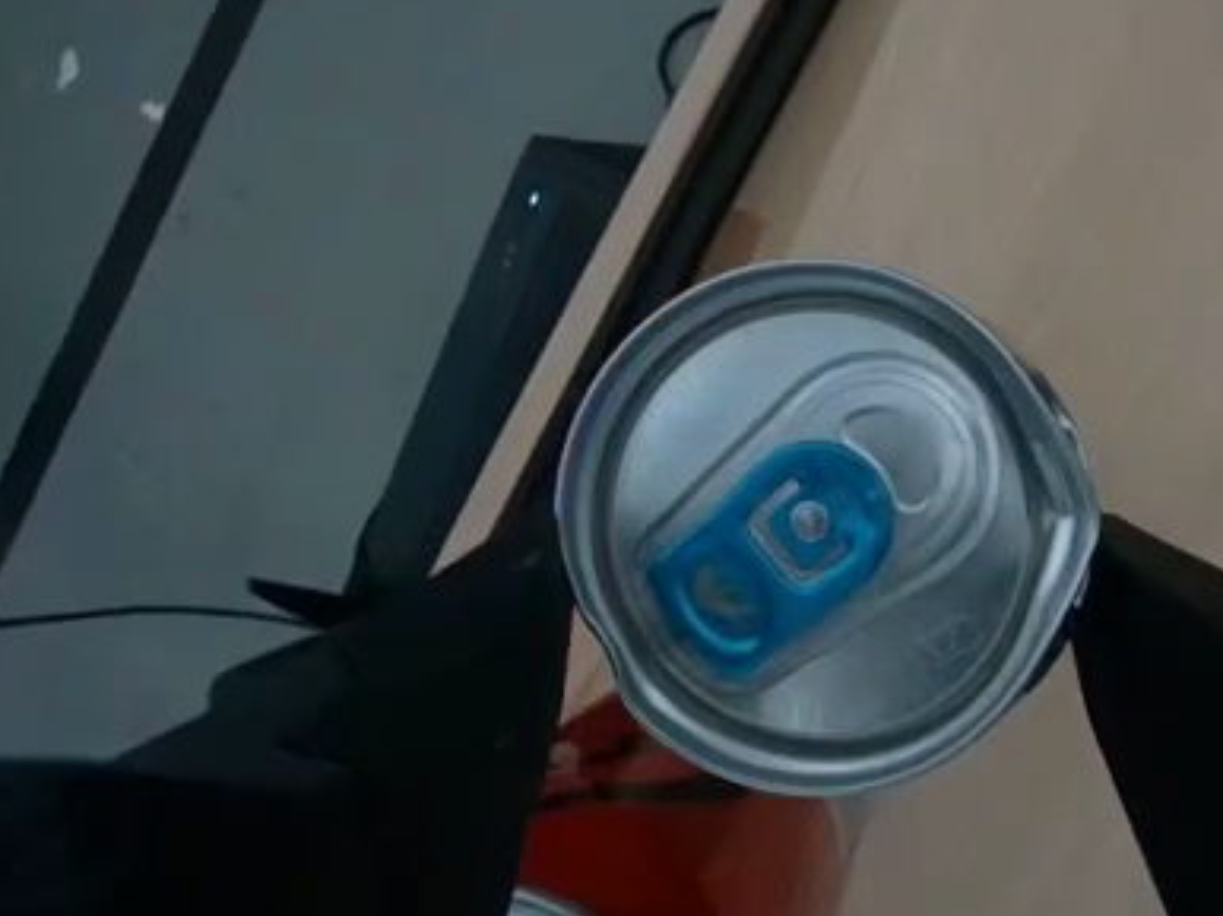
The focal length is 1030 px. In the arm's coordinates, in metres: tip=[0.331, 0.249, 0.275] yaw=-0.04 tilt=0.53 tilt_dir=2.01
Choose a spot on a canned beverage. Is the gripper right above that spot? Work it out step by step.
Canned beverage: pixel (831, 511)
Going straight down, the gripper lands at: (824, 567)
Error right in the image ~ 0.003 m
Error up in the image ~ 0.006 m
Image right, in the arm's axes = (cos(yaw), sin(yaw)) = (cos(-0.04), sin(-0.04)) = (0.999, -0.040)
Image up, in the arm's axes = (-sin(yaw), cos(yaw)) = (0.040, 0.999)
Move = error right * image right + error up * image up = 0.003 * (0.999, -0.040) + 0.006 * (0.040, 0.999) = (0.003, 0.006) m
Goal = tip + move = (0.331, 0.249) + (0.003, 0.006) = (0.334, 0.255) m
Distance to move = sqrt(0.003**2 + 0.006**2) = 0.007 m
Lined up (within 0.02 m)? 0.007 < 0.02, so yes
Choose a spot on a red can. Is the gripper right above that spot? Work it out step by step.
Red can: pixel (692, 866)
Going straight down, the gripper lands at: (824, 567)
Error right in the image ~ -0.023 m
Error up in the image ~ -0.041 m
Image right, in the arm's axes = (cos(yaw), sin(yaw)) = (cos(-0.04), sin(-0.04)) = (0.999, -0.040)
Image up, in the arm's axes = (-sin(yaw), cos(yaw)) = (0.040, 0.999)
Move = error right * image right + error up * image up = -0.023 * (0.999, -0.040) + (-0.041) * (0.040, 0.999) = (-0.025, -0.040) m
Goal = tip + move = (0.331, 0.249) + (-0.025, -0.040) = (0.306, 0.209) m
Distance to move = sqrt((-0.025)**2 + (-0.040)**2) = 0.047 m
Lined up (within 0.02 m)? 0.047 >= 0.02, so no
